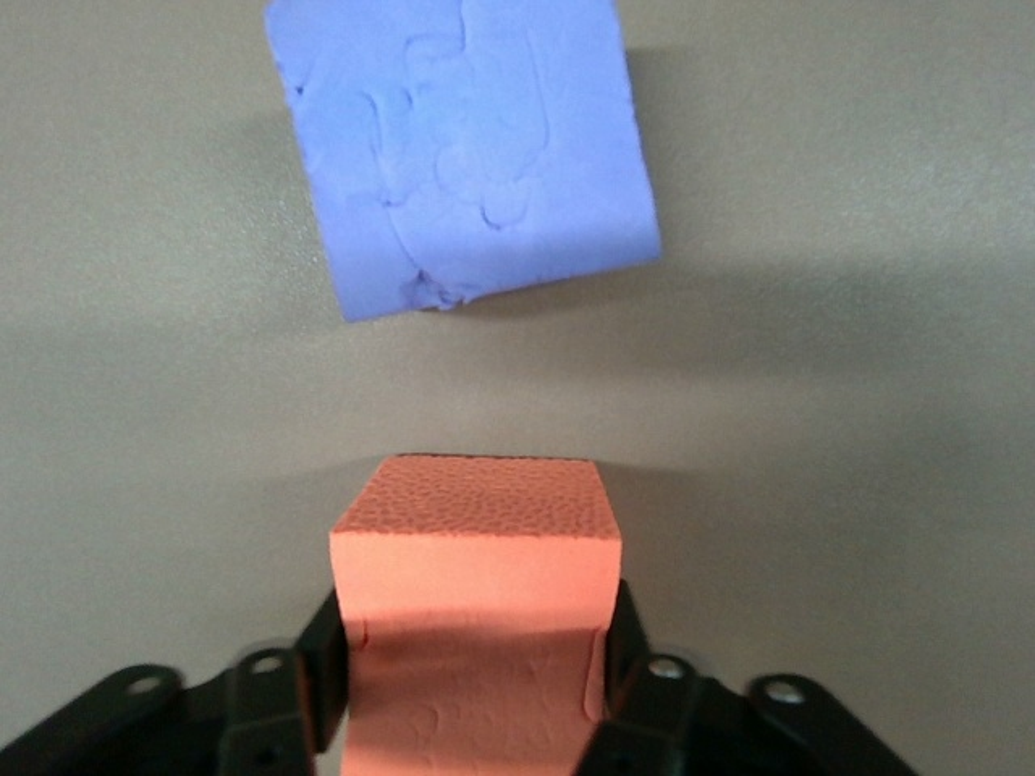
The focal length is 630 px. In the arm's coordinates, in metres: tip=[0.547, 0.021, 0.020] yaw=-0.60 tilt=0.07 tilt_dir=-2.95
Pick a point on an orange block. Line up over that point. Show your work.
Orange block: pixel (477, 590)
Going straight down, the gripper lands at: (483, 631)
Error right in the image: about 0.003 m
Error up in the image: about 0.026 m
Image right, in the arm's axes = (cos(yaw), sin(yaw)) = (cos(-0.60), sin(-0.60)) = (0.825, -0.565)
Image up, in the arm's axes = (-sin(yaw), cos(yaw)) = (0.565, 0.825)
Move = error right * image right + error up * image up = 0.003 * (0.825, -0.565) + 0.026 * (0.565, 0.825) = (0.017, 0.020) m
New position = tip + move = (0.547, 0.021) + (0.017, 0.020) = (0.564, 0.041) m
Length of the move = sqrt(0.017^2 + 0.020^2) = 0.026 m
Lined up before moving (within 0.02 m)? 0.026 >= 0.02, so no
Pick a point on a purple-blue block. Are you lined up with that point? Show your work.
Purple-blue block: pixel (471, 146)
Going straight down, the gripper lands at: (483, 631)
Error right in the image: about 0.005 m
Error up in the image: about 0.113 m
Image right, in the arm's axes = (cos(yaw), sin(yaw)) = (cos(-0.60), sin(-0.60)) = (0.825, -0.565)
Image up, in the arm's axes = (-sin(yaw), cos(yaw)) = (0.565, 0.825)
Move = error right * image right + error up * image up = 0.005 * (0.825, -0.565) + 0.113 * (0.565, 0.825) = (0.068, 0.090) m
New position = tip + move = (0.547, 0.021) + (0.068, 0.090) = (0.615, 0.111) m
Length of the move = sqrt(0.068^2 + 0.090^2) = 0.113 m
Lined up (within 0.02 m)? 0.113 >= 0.02, so no
